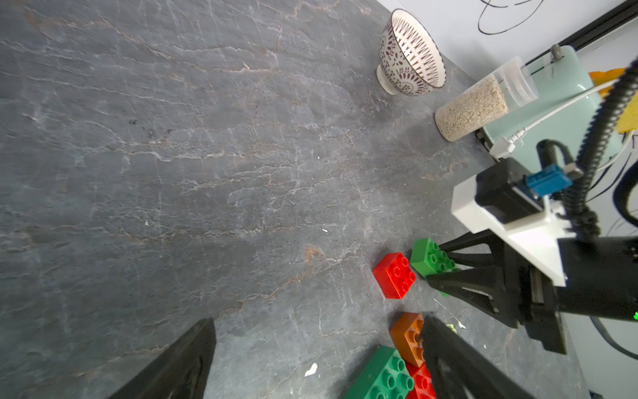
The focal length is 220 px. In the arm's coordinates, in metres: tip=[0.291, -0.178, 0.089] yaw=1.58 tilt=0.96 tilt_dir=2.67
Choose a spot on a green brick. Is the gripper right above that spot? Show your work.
Green brick: at (430, 261)
Going straight down, the gripper lands at: (253, 311)
Error right in the picture ≈ 0.180 m
Error up in the picture ≈ 0.039 m
Picture right, in the arm's axes = (cos(yaw), sin(yaw)) = (cos(1.58), sin(1.58)) = (-0.009, 1.000)
Picture up, in the arm's axes = (-sin(yaw), cos(yaw)) = (-1.000, -0.009)
Move = error right × picture right + error up × picture up = 0.180 × (-0.009, 1.000) + 0.039 × (-1.000, -0.009) = (-0.041, 0.180) m
Target = tip + move = (0.291, -0.178) + (-0.041, 0.180) = (0.250, 0.002) m
Distance to move = √((-0.041)² + 0.180²) = 0.185 m
Lined up (within 0.02 m)? 0.185 ≥ 0.02, so no
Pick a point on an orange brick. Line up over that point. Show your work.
Orange brick: at (406, 329)
Going straight down, the gripper lands at: (253, 311)
Error right in the picture ≈ 0.143 m
Error up in the picture ≈ -0.020 m
Picture right, in the arm's axes = (cos(yaw), sin(yaw)) = (cos(1.58), sin(1.58)) = (-0.009, 1.000)
Picture up, in the arm's axes = (-sin(yaw), cos(yaw)) = (-1.000, -0.009)
Move = error right × picture right + error up × picture up = 0.143 × (-0.009, 1.000) + (-0.020) × (-1.000, -0.009) = (0.019, 0.143) m
Target = tip + move = (0.291, -0.178) + (0.019, 0.143) = (0.310, -0.035) m
Distance to move = √(0.019² + 0.143²) = 0.144 m
Lined up before the move (within 0.02 m)? 0.144 ≥ 0.02, so no
